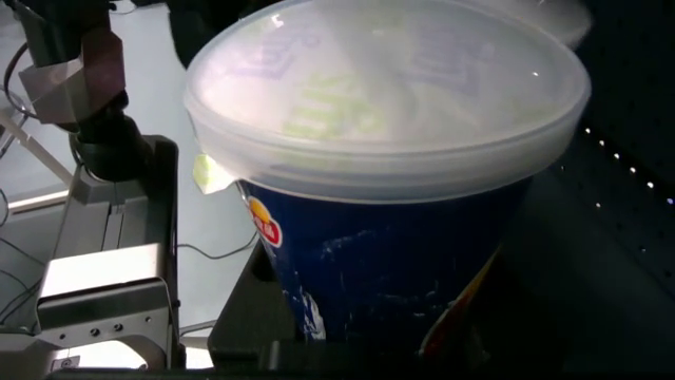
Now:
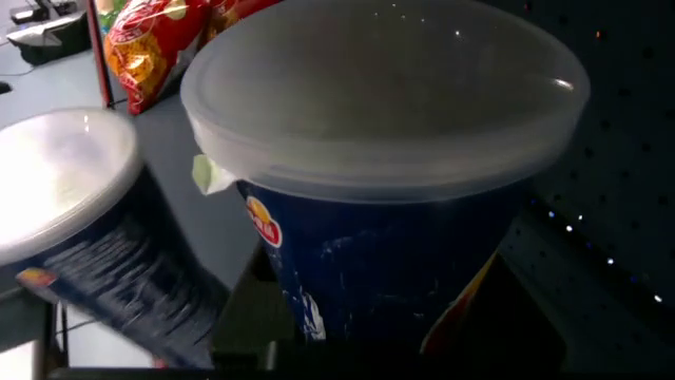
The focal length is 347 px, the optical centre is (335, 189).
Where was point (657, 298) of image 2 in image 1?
out of view
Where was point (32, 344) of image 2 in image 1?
[155, 247]
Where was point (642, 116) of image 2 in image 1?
out of view
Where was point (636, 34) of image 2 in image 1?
out of view
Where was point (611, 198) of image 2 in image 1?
out of view
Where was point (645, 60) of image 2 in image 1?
out of view
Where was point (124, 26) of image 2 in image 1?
out of view
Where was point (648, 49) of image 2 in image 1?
out of view
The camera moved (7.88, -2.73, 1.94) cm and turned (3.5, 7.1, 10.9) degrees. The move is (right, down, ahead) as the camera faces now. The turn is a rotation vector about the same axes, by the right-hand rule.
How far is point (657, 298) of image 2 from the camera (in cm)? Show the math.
Match in image 1: out of view, so can't triangulate
Depth by eye ≈ 22.4 cm
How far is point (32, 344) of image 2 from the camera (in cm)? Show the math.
Match in image 1: (155, 247)
Lens distortion: small
With the camera's turn undone = (155, 247) rotated by (-3.5, -7.1, -10.9) degrees = (111, 315)
Shift in x = 111 - 32 = 79 px
Pixels from centre = 111 - 335 = -224 px
Depth = (focal length · move right - pixels from centre · move ahead) / shift = (347 · 7.88 - (-224) · 1.94) / 79 = (2734.36 - (-434.56)) / 79 = 3168.92 / 79 = 40.1 cm
